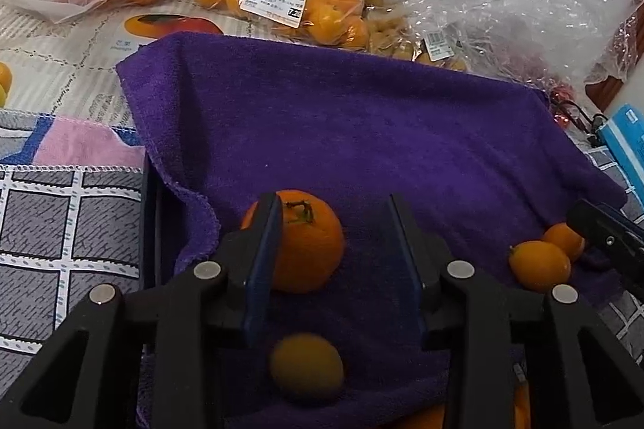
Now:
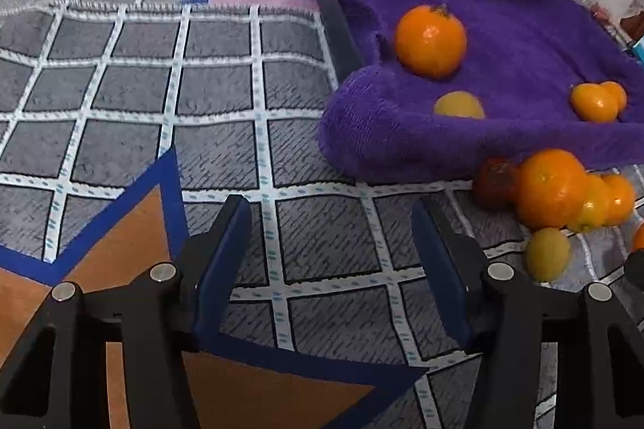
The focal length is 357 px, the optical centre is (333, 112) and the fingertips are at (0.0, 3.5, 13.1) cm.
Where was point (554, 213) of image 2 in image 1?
out of view
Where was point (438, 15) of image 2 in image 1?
[297, 217]
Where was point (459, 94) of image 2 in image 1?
[308, 339]
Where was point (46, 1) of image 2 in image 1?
out of view
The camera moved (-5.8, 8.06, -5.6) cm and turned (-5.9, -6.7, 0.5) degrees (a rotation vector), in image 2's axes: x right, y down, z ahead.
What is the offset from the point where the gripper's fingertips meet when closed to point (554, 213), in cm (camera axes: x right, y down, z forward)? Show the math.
In image 1: out of view, so can't triangulate
Depth ~ 13.6 cm
Right of the camera ~ 10.1 cm
Down from the camera ~ 4.6 cm
Offset = (right, down, depth) - fingertips = (10.1, 4.6, 13.6) - (0.0, 3.5, 13.1) = (10.1, 1.1, 0.5) cm
Between the fingers? no
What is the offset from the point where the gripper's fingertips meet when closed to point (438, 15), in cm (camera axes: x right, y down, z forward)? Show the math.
In image 1: (297, 217)
Lens distortion: small
Corrected for the turn = (297, 217) rotated by (5.9, 6.7, -0.5) degrees = (340, 178)
Parallax in y = 178 - 15 = 163 px
Pixels from centre = 178 - 112 = 66 px
Depth = (focal length * move down - pixels from centre * move ahead) / parallax = (357 * 8.06 - 66 * (-5.6)) / 163 = (2877.42 - (-369.6)) / 163 = 3247.02 / 163 = 19.9 cm
Right of the camera ~ 6.2 cm
Down from the camera ~ -5.8 cm
Offset = (right, down, depth) - fingertips = (6.2, -5.8, 19.9) - (0.0, 3.5, 13.1) = (6.2, -9.3, 6.8) cm
Between the fingers? no
